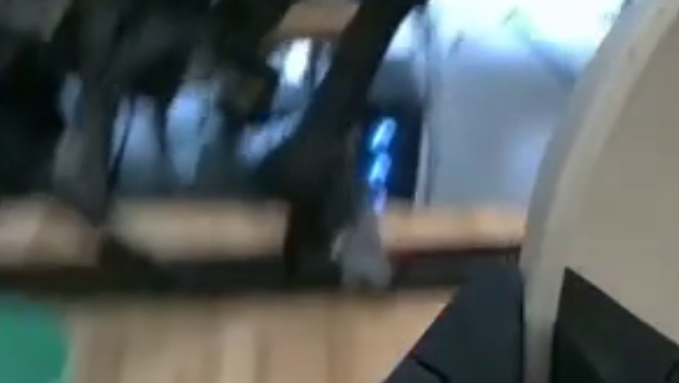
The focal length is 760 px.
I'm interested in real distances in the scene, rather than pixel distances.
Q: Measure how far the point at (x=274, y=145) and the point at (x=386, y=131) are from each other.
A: 146.7 centimeters
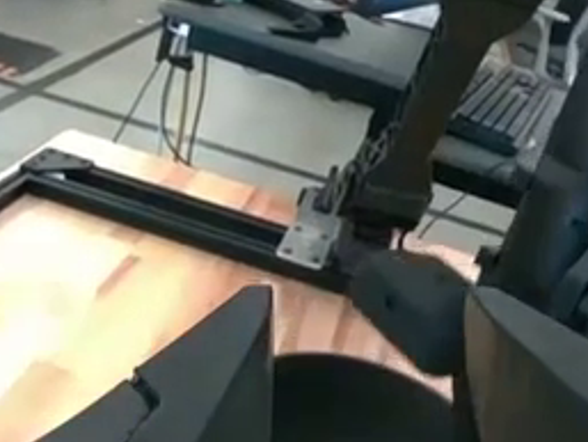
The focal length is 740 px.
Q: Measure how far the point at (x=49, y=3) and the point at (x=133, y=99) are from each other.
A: 136.5 centimeters
